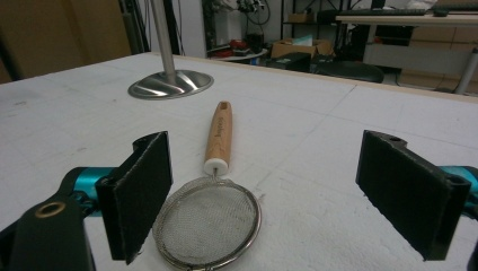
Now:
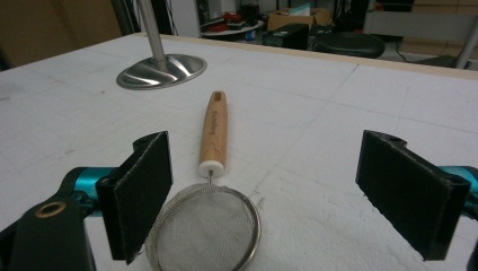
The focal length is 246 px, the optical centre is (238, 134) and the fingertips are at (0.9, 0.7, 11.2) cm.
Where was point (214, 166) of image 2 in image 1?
[219, 163]
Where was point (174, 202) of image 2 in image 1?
[179, 193]
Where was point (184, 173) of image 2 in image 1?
[189, 171]
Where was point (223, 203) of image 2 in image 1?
[226, 196]
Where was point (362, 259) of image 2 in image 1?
[356, 248]
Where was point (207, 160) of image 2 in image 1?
[213, 158]
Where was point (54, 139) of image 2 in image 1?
[67, 138]
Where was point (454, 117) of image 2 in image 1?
[445, 132]
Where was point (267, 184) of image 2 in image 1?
[268, 183]
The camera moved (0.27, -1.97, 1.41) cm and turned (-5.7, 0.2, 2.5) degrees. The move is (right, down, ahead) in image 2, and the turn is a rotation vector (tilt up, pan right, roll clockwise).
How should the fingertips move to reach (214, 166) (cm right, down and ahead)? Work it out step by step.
Same point in image 1: (219, 163)
Lens distortion: small
With the camera's turn undone = (219, 163) rotated by (5.7, -0.2, -2.5) degrees = (219, 139)
Parallax in y = 139 - 166 = -27 px
Pixels from centre = 139 - 134 = 5 px
Depth = (focal length · move down - pixels from centre · move ahead) / parallax = (246 · (-1.97) - 5 · 1.41) / (-27) = (-484.62 - 7.05) / (-27) = -491.67 / (-27) = 18.2 cm
Right of the camera = (x - centre x) · depth / focal length = (214 - 238) · 18.2 / 246 = -1.8 cm
Down from the camera = (y - centre y) · depth / focal length = (166 - 134) · 18.2 / 246 = 2.4 cm
Offset = (right, down, depth) - fingertips = (-1.8, 2.4, 18.2) - (0.9, 0.7, 11.2) = (-2.7, 1.7, 7.0) cm
Is that point where the fingertips would close? no
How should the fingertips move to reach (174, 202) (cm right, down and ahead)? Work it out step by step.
Same point in image 1: (179, 193)
Lens distortion: small
With the camera's turn undone = (179, 193) rotated by (5.7, -0.2, -2.5) degrees = (181, 170)
Parallax in y = 170 - 202 = -32 px
Pixels from centre = 170 - 134 = 36 px
Depth = (focal length · move down - pixels from centre · move ahead) / parallax = (246 · (-1.97) - 36 · 1.41) / (-32) = (-484.62 - 50.76) / (-32) = -535.38 / (-32) = 16.7 cm
Right of the camera = (x - centre x) · depth / focal length = (174 - 238) · 16.7 / 246 = -4.3 cm
Down from the camera = (y - centre y) · depth / focal length = (202 - 134) · 16.7 / 246 = 4.6 cm
Offset = (right, down, depth) - fingertips = (-4.3, 4.6, 16.7) - (0.9, 0.7, 11.2) = (-5.2, 3.9, 5.5) cm
Is that point where the fingertips would close? no
